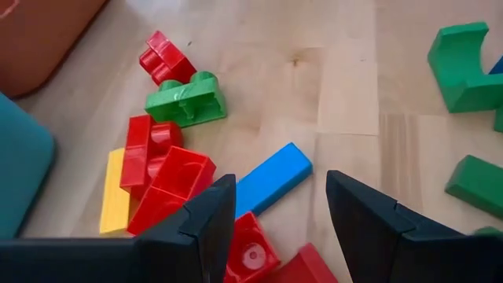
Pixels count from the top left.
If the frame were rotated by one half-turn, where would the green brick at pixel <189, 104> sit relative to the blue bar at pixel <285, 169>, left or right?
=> Right.
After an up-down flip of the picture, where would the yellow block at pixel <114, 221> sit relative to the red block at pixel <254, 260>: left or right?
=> Left.
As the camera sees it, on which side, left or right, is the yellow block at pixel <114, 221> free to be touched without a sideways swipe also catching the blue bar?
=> Left.
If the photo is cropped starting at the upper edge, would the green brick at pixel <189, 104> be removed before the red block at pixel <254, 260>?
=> Yes.
